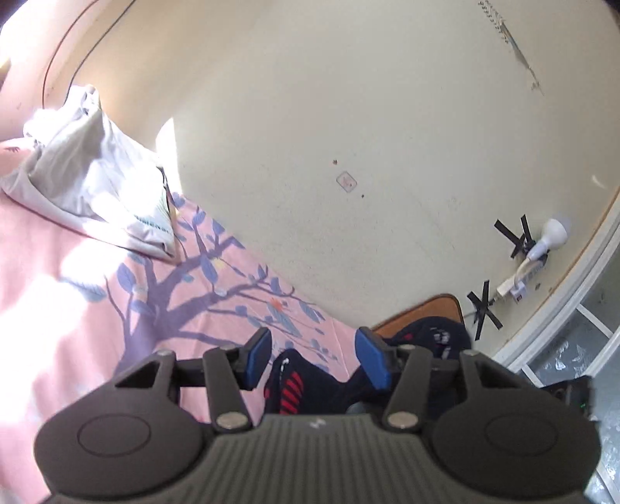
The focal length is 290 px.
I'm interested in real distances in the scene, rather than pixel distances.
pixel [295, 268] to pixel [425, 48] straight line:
47.5 cm
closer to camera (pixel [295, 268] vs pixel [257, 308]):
pixel [257, 308]
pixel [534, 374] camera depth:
67.3 cm
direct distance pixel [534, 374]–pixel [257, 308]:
86.7 cm
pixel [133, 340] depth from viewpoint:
18.5 cm
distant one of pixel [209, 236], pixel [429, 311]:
pixel [429, 311]
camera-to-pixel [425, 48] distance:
37.0 cm
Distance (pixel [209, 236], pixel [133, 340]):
27.7 cm
